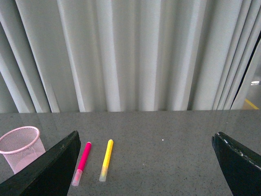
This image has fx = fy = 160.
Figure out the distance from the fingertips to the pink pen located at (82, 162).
38.4 cm
